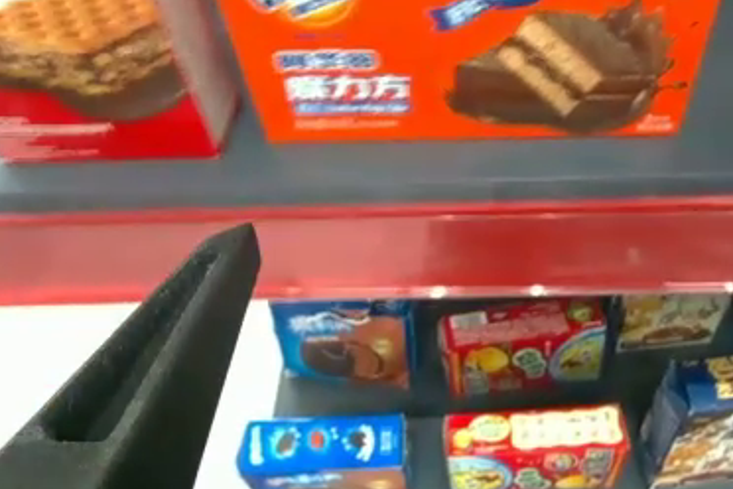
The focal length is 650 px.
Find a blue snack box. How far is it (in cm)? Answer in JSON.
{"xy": [320, 462], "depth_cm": 51.1}
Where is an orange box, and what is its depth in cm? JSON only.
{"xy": [471, 32], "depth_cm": 22.7}
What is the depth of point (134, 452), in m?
0.08
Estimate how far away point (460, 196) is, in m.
0.25
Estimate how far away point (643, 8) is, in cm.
22.0
